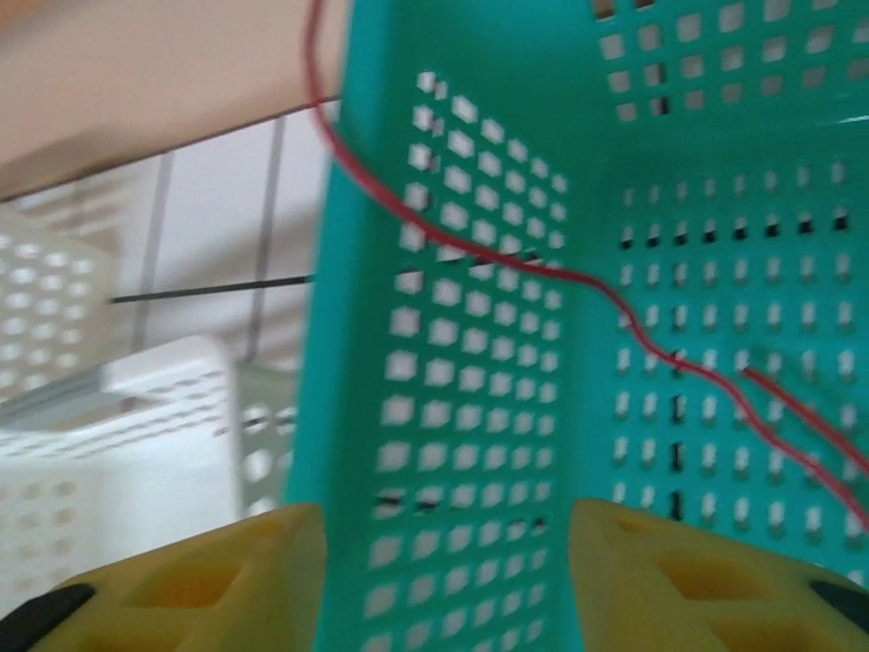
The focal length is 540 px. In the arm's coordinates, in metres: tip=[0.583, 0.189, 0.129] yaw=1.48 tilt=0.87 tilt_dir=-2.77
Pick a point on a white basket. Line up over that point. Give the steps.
White basket: at (116, 488)
Where the gripper would land: (589, 509)
Error right in the image: about -0.265 m
Error up in the image: about 0.011 m
Image right, in the arm's axes = (cos(yaw), sin(yaw)) = (cos(1.48), sin(1.48)) = (0.091, 0.996)
Image up, in the arm's axes = (-sin(yaw), cos(yaw)) = (-0.996, 0.091)
Move = error right * image right + error up * image up = -0.265 * (0.091, 0.996) + 0.011 * (-0.996, 0.091) = (-0.035, -0.263) m
New position = tip + move = (0.583, 0.189) + (-0.035, -0.263) = (0.548, -0.074) m
Length of the move = sqrt((-0.035)^2 + (-0.263)^2) = 0.265 m
Lined up to begin with (within 0.02 m)? 0.265 >= 0.02, so no
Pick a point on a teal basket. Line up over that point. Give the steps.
Teal basket: at (668, 148)
Where the gripper would land: (589, 509)
Error right in the image: about 0.042 m
Error up in the image: about 0.121 m
Image right, in the arm's axes = (cos(yaw), sin(yaw)) = (cos(1.48), sin(1.48)) = (0.091, 0.996)
Image up, in the arm's axes = (-sin(yaw), cos(yaw)) = (-0.996, 0.091)
Move = error right * image right + error up * image up = 0.042 * (0.091, 0.996) + 0.121 * (-0.996, 0.091) = (-0.117, 0.053) m
New position = tip + move = (0.583, 0.189) + (-0.117, 0.053) = (0.466, 0.242) m
Length of the move = sqrt((-0.117)^2 + 0.053^2) = 0.128 m
Lined up to begin with (within 0.02 m)? 0.128 >= 0.02, so no
